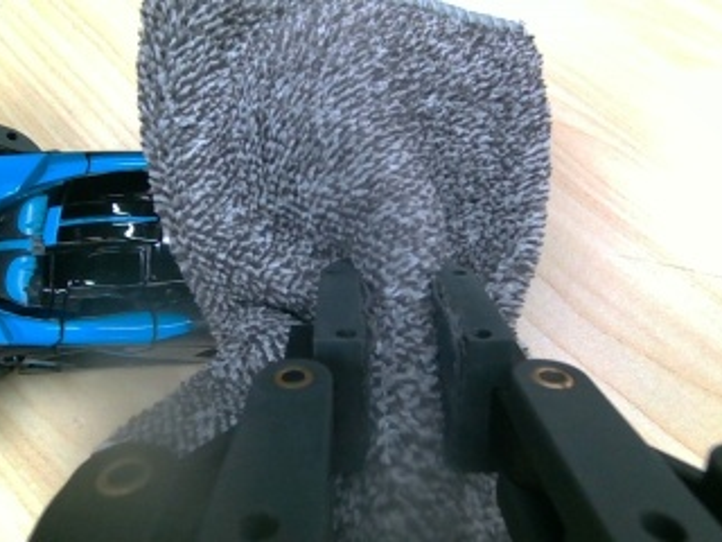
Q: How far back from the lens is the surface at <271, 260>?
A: 95 millimetres
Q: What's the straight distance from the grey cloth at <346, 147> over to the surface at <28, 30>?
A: 183 millimetres
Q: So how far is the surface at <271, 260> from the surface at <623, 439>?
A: 65 millimetres
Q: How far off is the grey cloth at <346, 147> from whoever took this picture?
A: 97 millimetres
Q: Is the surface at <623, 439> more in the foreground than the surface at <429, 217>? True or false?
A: true
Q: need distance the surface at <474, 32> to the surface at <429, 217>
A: 48 millimetres
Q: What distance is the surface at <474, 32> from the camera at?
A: 112 millimetres
